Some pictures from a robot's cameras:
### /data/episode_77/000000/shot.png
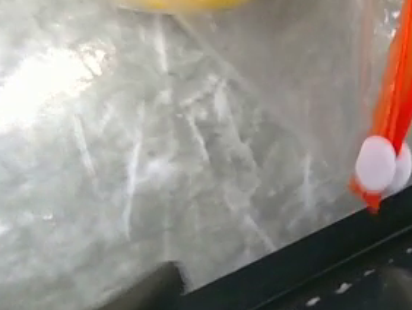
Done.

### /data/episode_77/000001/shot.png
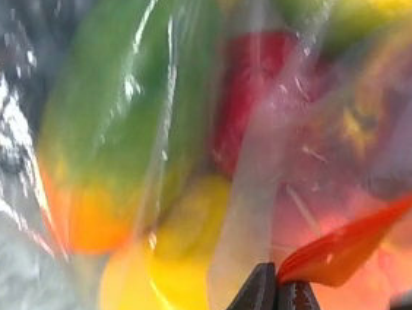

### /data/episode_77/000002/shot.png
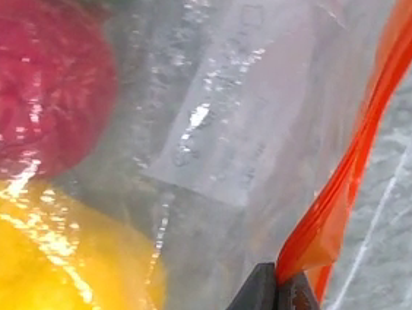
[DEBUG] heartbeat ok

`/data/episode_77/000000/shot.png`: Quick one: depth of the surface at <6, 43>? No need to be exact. Approximately 23 cm.
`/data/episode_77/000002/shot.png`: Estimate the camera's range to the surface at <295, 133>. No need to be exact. Approximately 29 cm.
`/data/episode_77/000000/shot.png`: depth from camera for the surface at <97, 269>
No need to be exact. Approximately 23 cm.
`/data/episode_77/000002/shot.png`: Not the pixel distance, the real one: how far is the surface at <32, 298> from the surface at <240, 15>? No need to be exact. Approximately 15 cm.
